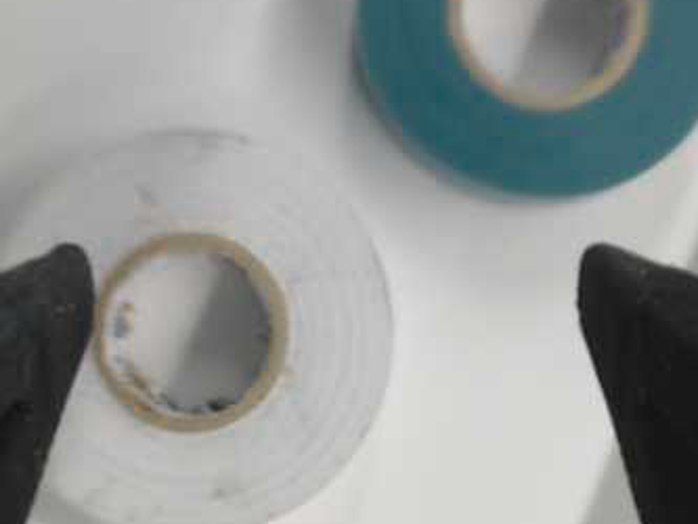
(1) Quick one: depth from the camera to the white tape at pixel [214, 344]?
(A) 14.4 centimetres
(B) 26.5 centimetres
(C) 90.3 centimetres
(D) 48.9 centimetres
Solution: B
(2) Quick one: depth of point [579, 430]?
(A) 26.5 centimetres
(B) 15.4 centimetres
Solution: A
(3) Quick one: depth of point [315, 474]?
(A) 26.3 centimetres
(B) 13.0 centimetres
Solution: A
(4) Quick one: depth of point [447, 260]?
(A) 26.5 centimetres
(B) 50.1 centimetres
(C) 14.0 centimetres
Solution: A
